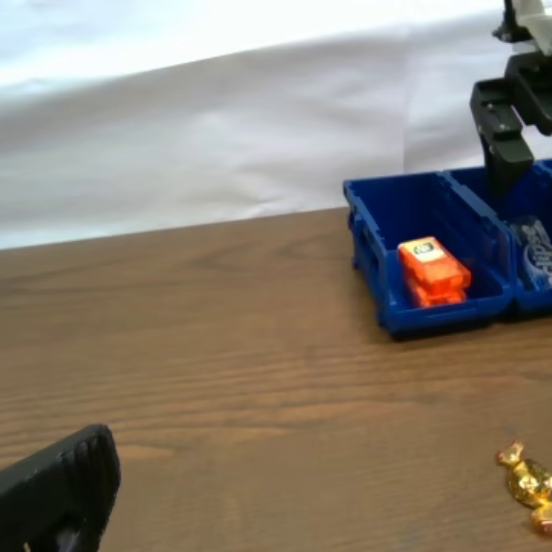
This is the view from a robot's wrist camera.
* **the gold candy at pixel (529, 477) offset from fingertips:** right by 3.6 in, down by 5.7 in, forward by 5.1 in
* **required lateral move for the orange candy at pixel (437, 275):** right
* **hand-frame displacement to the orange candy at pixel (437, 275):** right by 2.1 in, down by 4.0 in, forward by 11.4 in
